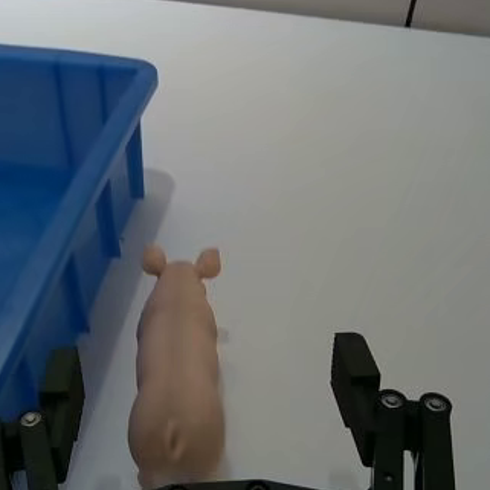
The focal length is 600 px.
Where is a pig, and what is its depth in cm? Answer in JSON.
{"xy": [177, 425], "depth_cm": 17.5}
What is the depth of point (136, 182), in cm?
31.9
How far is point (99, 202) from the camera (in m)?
0.261
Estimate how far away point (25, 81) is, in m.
0.313
